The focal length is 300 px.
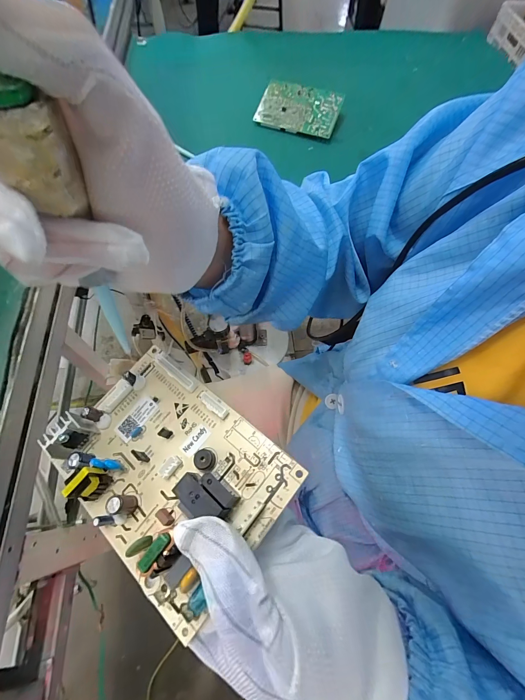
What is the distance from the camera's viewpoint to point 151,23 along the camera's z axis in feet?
4.167

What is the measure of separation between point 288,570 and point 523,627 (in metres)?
0.117

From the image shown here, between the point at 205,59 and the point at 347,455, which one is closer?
the point at 347,455

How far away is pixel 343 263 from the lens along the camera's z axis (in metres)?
0.275

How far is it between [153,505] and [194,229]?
0.508ft

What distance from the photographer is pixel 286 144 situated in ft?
1.728

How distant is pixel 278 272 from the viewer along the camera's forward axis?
0.204 metres

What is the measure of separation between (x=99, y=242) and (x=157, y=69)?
0.740 meters

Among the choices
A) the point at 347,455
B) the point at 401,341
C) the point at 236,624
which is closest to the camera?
the point at 236,624

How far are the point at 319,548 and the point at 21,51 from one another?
0.236 m

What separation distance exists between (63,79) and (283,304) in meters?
0.175

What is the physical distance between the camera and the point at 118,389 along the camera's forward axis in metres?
0.213

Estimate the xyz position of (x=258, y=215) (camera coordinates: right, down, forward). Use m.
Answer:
(-0.002, -0.077, 0.173)

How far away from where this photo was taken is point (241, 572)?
13.3cm

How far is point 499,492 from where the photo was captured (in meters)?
0.161

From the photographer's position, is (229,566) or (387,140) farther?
(387,140)

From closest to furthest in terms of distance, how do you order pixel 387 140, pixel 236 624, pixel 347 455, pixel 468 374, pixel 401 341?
pixel 236 624 < pixel 468 374 < pixel 401 341 < pixel 347 455 < pixel 387 140

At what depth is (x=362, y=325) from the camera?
248 millimetres

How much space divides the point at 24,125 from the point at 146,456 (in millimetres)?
166

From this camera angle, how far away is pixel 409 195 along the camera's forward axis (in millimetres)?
232

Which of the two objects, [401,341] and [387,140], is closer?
[401,341]

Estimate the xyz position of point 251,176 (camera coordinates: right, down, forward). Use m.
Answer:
(-0.006, -0.097, 0.168)

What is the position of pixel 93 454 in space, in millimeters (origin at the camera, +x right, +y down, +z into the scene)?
(-110, 68, 196)
